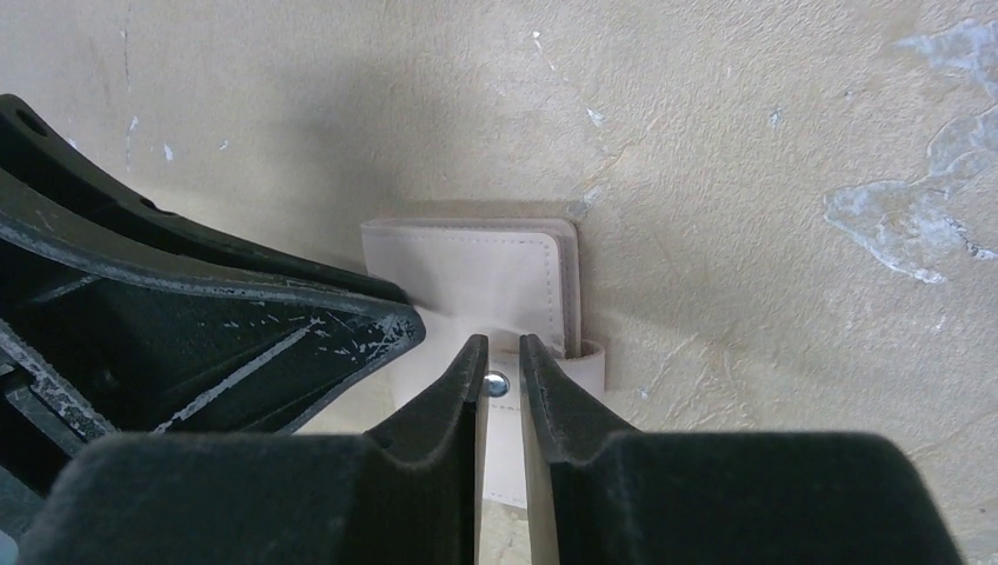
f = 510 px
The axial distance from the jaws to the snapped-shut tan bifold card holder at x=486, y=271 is 24 mm.
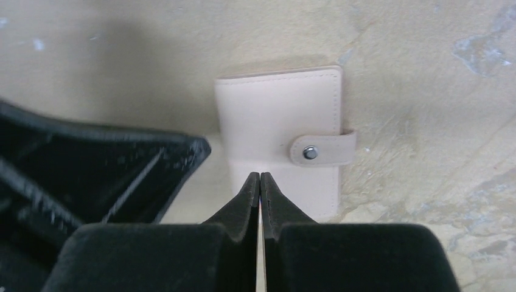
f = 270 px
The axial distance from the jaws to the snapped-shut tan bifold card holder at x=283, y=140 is 39 mm.
